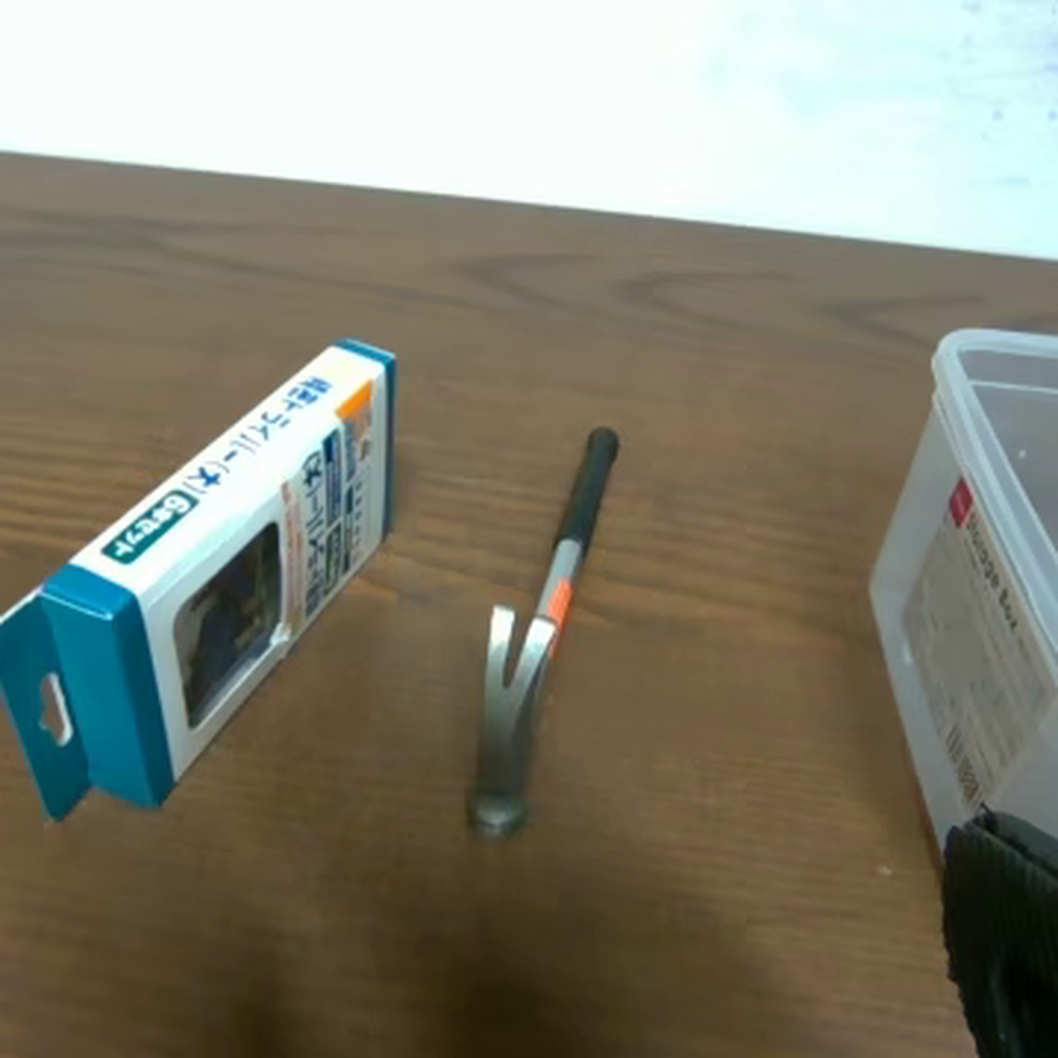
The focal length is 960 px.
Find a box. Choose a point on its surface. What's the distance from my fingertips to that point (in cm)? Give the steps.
Where the fingertips would meet: at (462, 869), depth ≈ 9.5 cm
Box: at (133, 650), depth ≈ 22.4 cm
Ahead = object depth - fingertip depth = 22.4 - 9.5 = 12.9 cm
Right of the fingertips ≈ -7.8 cm
Down from the fingertips ≈ -0.6 cm
Total distance = sqrt(ahead^2 + right^2 + down^2) = sqrt(12.9^2 + (-7.8)^2 + (-0.6)^2) = 15.1 cm
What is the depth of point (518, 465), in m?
0.393
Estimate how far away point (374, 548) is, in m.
0.342
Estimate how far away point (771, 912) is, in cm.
25.2
